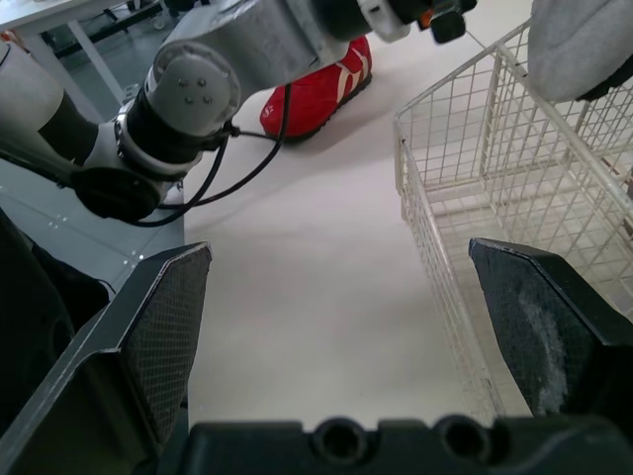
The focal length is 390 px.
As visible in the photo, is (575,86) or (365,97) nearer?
(575,86)

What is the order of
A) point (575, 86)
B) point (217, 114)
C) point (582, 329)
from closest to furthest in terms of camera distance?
point (582, 329), point (575, 86), point (217, 114)

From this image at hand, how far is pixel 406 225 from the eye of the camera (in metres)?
0.337

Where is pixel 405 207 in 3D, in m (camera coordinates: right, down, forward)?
(0.075, -0.026, 0.328)

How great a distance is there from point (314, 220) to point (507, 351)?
282mm

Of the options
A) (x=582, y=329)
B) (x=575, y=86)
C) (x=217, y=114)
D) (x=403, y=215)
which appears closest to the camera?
(x=582, y=329)

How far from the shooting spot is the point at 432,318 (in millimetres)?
280

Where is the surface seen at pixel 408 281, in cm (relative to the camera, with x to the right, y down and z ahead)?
(7.3, 3.4, 30.2)

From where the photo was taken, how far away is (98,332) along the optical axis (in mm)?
60

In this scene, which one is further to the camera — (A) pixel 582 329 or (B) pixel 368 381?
(B) pixel 368 381

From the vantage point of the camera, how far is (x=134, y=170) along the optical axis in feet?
0.936

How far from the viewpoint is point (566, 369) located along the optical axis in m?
0.064

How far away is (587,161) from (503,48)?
0.084 meters

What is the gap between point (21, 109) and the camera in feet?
0.808

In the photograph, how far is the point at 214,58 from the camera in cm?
21.1

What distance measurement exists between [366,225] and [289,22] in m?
0.187

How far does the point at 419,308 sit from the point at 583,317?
0.761 feet

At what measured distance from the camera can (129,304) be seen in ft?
0.215

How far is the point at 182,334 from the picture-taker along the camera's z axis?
0.079 meters

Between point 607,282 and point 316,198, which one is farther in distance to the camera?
point 316,198

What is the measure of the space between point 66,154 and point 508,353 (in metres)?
0.311

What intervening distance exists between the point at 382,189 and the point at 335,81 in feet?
0.446

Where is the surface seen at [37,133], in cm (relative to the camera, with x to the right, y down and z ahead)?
(-19.1, -7.2, 25.9)
